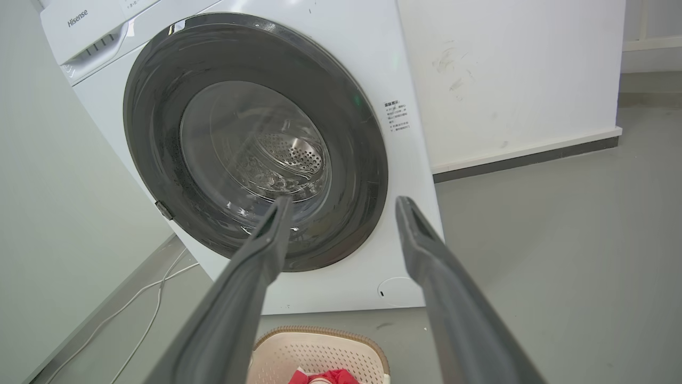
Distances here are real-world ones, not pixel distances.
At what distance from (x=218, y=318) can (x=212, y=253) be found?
26.76 inches

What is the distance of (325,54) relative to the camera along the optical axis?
349 millimetres

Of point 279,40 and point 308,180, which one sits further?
point 308,180

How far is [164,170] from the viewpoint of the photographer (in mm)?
531

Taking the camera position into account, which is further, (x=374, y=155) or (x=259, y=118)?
(x=259, y=118)

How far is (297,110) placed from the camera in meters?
0.46

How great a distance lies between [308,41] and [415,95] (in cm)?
17.1

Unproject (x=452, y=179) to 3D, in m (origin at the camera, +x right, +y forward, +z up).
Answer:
(0.474, 1.091, 0.044)

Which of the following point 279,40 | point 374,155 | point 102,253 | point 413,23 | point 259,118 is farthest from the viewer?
point 102,253

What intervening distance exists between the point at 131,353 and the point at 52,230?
21.51 inches

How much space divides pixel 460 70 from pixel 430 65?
0.10 meters

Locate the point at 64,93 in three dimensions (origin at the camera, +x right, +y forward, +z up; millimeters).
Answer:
(-1115, 1015, 391)

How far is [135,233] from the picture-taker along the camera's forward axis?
123.3cm

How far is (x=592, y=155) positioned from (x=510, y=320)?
2.533ft

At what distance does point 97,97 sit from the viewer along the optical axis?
48.8cm

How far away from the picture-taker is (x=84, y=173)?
3.490 feet

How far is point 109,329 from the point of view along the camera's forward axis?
104.0 centimetres

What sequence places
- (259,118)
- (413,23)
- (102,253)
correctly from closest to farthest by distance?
(259,118)
(413,23)
(102,253)

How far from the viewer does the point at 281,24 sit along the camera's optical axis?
347mm

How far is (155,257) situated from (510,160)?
1680 mm

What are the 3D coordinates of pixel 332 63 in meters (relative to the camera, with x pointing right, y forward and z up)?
(-0.009, 0.351, 0.169)

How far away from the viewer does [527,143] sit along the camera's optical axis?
3.145 feet

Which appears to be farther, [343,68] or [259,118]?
[259,118]
